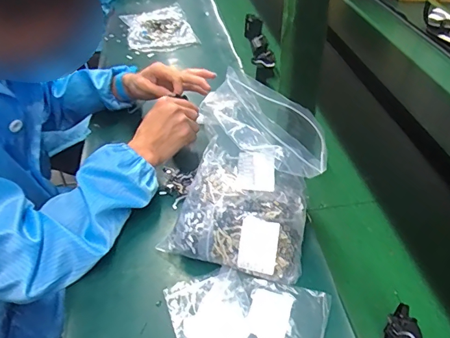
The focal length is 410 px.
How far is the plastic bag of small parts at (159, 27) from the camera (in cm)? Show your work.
Edge pixels: (126, 40), (191, 26)
Actual size ≈ 19.6 cm
Size in pixels = sqrt((191 - 126)^2 + (40 - 26)^2) = 66 px
Distance from the camera = focal length * actual size / size in pixels = 410 * 19.6 / 66 = 121.8 cm
